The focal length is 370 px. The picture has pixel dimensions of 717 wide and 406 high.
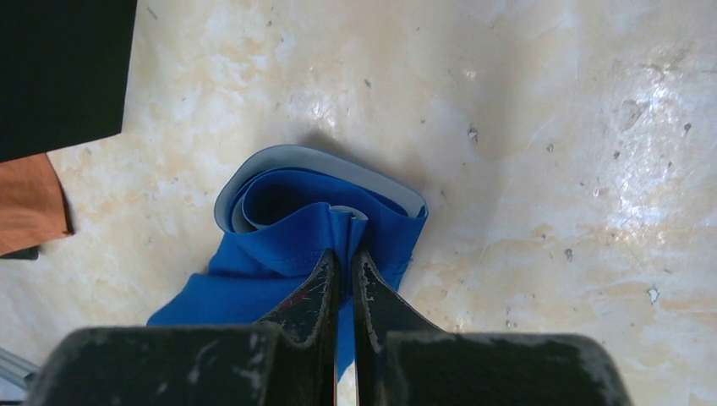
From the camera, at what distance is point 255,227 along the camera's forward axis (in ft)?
0.525

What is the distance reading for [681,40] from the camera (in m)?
0.099

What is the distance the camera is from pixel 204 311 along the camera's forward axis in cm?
20.9

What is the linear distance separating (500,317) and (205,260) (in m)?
0.173

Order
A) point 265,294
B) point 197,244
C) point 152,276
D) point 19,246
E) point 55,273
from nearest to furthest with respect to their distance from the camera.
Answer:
1. point 265,294
2. point 197,244
3. point 152,276
4. point 19,246
5. point 55,273

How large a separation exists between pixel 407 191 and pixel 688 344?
114 millimetres

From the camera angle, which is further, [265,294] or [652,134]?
[265,294]

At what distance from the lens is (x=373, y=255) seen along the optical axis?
14.9cm

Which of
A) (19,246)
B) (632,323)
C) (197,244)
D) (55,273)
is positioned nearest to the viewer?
(632,323)

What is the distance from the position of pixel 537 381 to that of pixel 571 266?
0.402 ft

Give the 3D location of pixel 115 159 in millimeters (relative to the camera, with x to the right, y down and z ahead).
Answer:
(-152, -29, 227)

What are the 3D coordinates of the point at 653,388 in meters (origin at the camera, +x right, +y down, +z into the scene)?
(0.114, 0.071, 0.140)

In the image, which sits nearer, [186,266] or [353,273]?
[353,273]

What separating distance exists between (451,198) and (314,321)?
0.086 metres

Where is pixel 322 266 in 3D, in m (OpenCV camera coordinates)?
(-0.012, 0.020, 0.120)

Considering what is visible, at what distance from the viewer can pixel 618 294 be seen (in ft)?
0.433

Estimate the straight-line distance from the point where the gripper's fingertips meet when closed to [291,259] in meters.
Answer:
0.031

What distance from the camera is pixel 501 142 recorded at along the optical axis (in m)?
0.129

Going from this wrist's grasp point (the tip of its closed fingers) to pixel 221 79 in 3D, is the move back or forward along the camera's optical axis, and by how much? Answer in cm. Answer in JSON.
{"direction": "forward", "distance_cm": 2.0}

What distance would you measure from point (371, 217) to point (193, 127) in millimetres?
110

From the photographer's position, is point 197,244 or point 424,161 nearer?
point 424,161

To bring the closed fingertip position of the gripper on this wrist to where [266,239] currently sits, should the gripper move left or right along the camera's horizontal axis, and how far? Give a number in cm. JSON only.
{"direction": "left", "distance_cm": 3.5}

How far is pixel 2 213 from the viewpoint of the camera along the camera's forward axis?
26.1 centimetres

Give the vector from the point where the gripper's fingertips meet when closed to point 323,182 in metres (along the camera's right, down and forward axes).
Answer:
(-0.011, -0.030, 0.002)

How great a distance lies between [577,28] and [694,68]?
32mm

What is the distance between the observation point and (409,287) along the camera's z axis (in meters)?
0.170

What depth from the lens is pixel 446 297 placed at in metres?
0.163
